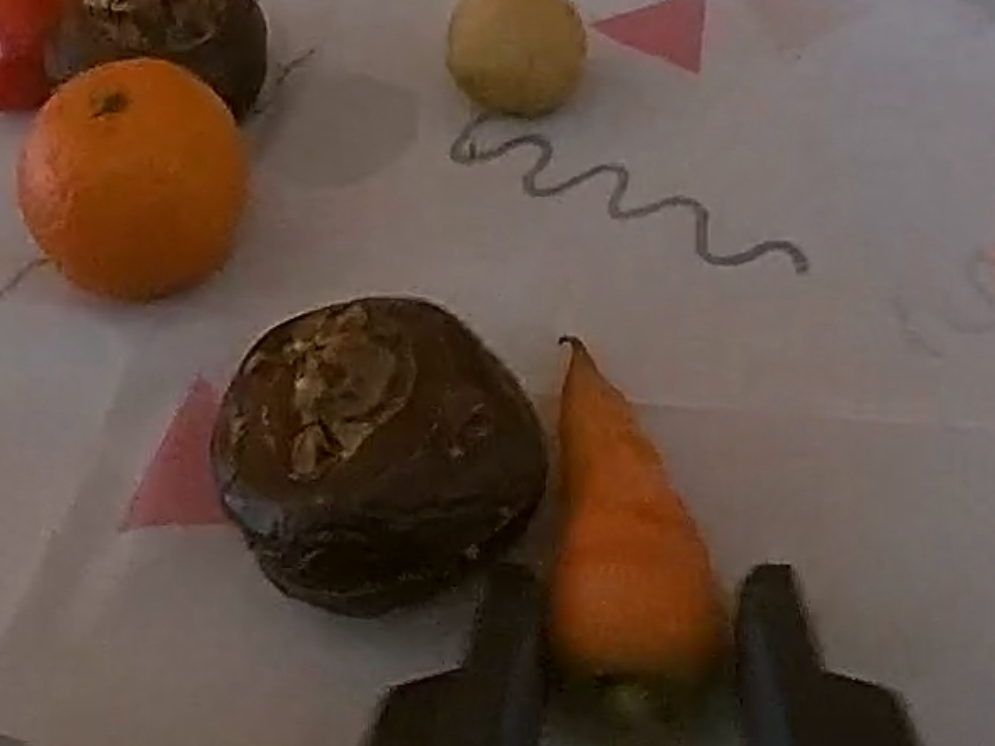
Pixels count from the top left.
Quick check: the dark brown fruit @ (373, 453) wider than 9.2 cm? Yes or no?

no

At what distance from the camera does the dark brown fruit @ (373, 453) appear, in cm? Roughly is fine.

Somewhere near 12 cm.

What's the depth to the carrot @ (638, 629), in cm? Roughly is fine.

The carrot @ (638, 629) sits about 11 cm away.

